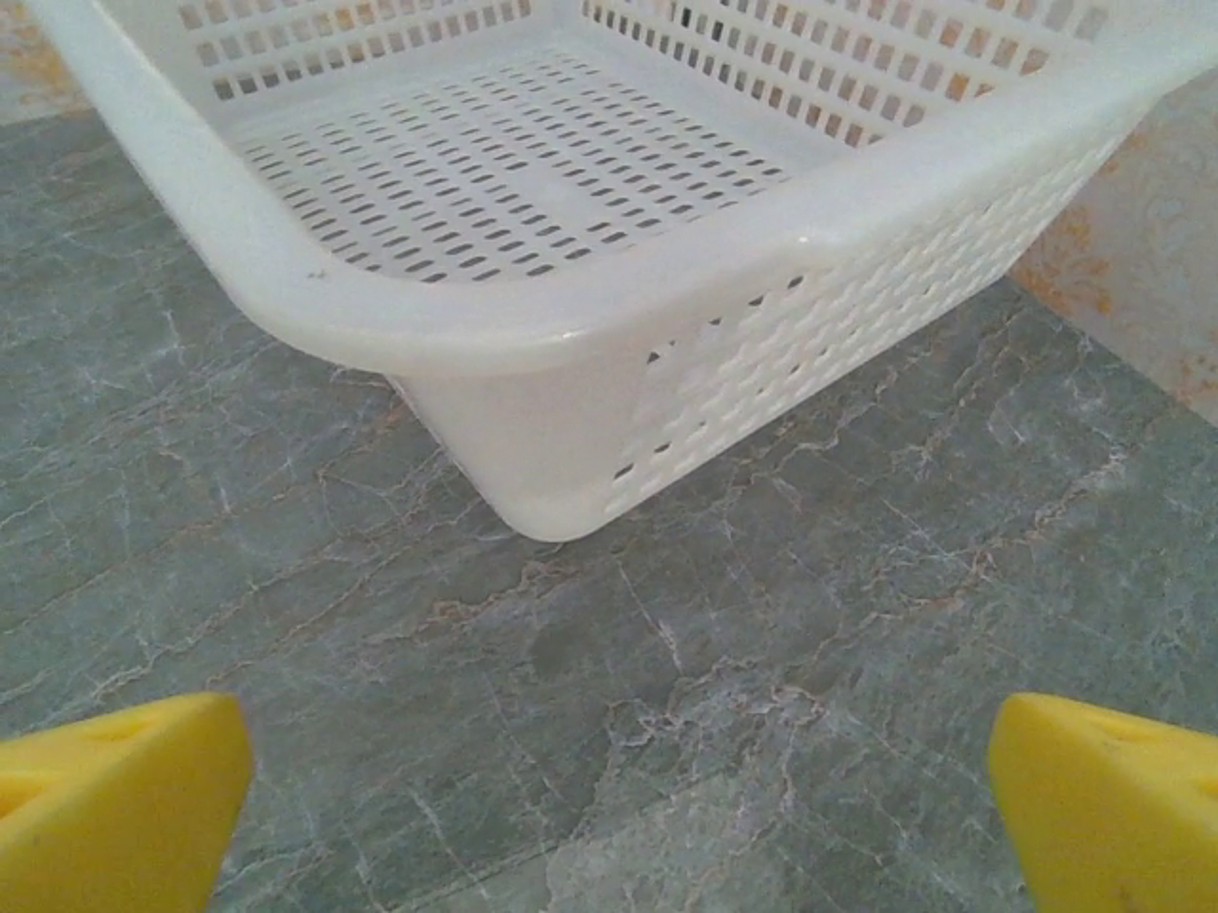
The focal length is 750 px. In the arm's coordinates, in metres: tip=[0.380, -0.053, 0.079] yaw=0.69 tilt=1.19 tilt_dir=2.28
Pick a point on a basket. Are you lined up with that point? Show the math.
Basket: at (611, 227)
Spot straight below the gripper: (633, 861)
Offset right in the image: about -0.005 m
Offset up in the image: about 0.206 m
Image right, in the arm's axes = (cos(yaw), sin(yaw)) = (cos(0.69), sin(0.69)) = (0.771, 0.637)
Image up, in the arm's axes = (-sin(yaw), cos(yaw)) = (-0.637, 0.771)
Move = offset right * image right + offset up * image up = -0.005 * (0.771, 0.637) + 0.206 * (-0.637, 0.771) = (-0.135, 0.156) m
Target = tip + move = (0.380, -0.053) + (-0.135, 0.156) = (0.245, 0.103) m
Distance to move = sqrt((-0.135)^2 + 0.156^2) = 0.206 m
Lined up (within 0.02 m)? 0.206 >= 0.02, so no
